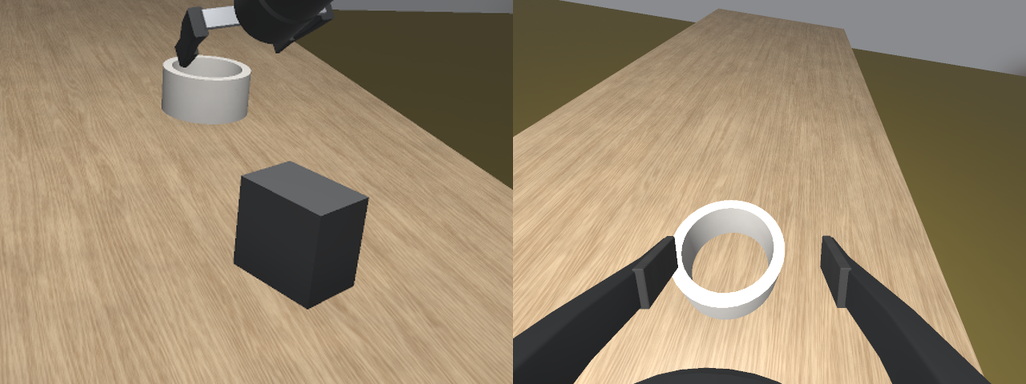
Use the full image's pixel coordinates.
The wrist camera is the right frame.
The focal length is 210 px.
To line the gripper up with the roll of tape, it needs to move 1.6 inches to the left.
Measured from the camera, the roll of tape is 8.6 inches away.
